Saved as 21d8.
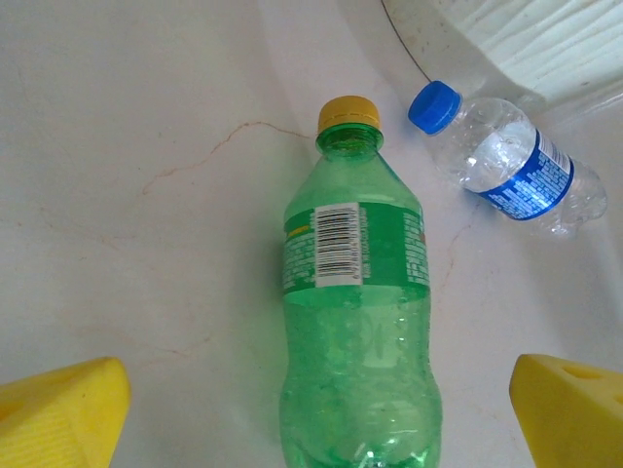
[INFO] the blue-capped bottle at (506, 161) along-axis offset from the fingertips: 6.5 inches
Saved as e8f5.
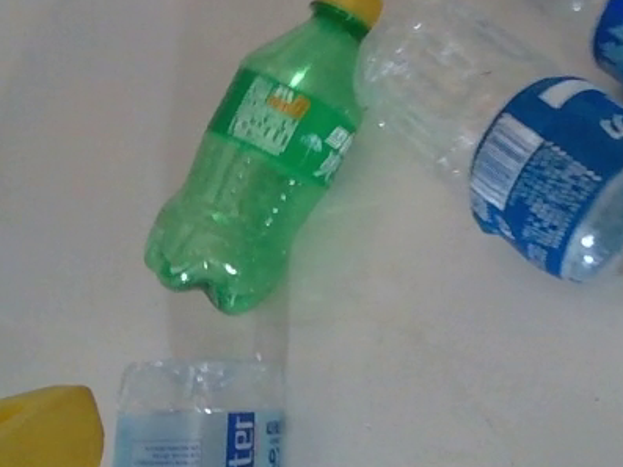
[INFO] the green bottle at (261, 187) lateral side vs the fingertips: Left
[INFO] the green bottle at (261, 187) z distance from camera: 10.3 inches
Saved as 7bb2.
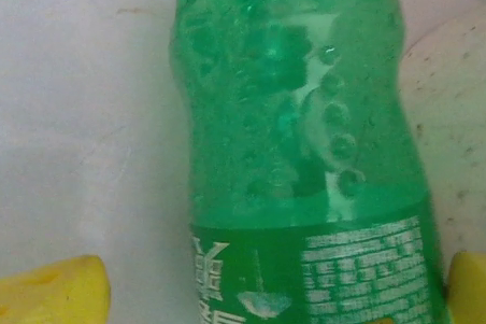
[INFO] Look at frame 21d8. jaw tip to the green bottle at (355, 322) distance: 1.4 inches
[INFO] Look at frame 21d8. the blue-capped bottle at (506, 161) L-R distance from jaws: 4.7 inches to the right
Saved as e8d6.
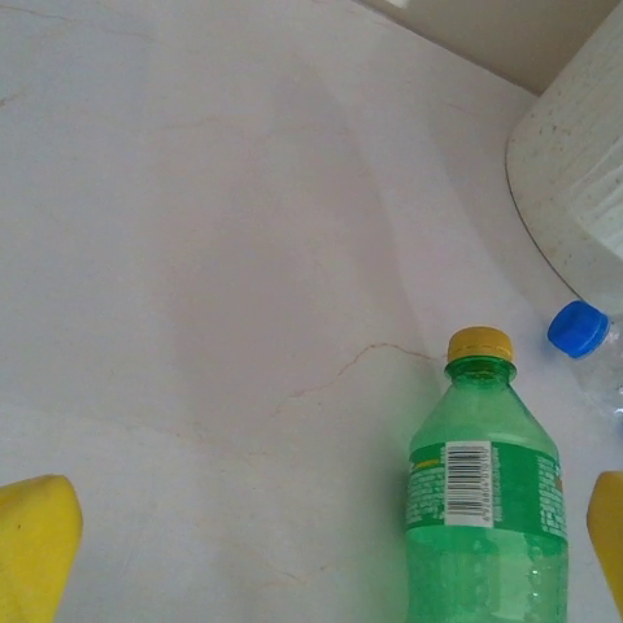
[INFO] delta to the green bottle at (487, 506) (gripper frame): 2.1 inches to the right, 2.5 inches down, 2.3 inches forward
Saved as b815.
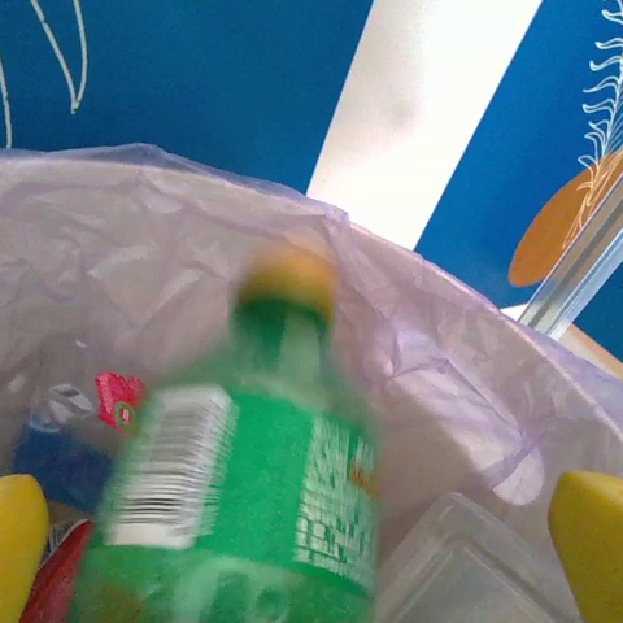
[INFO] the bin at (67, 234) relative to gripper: 3.5 inches to the left, 0.5 inches up, 4.8 inches forward
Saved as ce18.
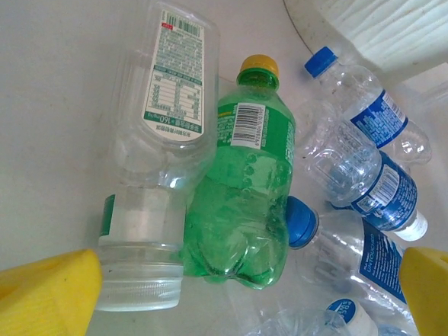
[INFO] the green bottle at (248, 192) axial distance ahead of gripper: 2.6 inches
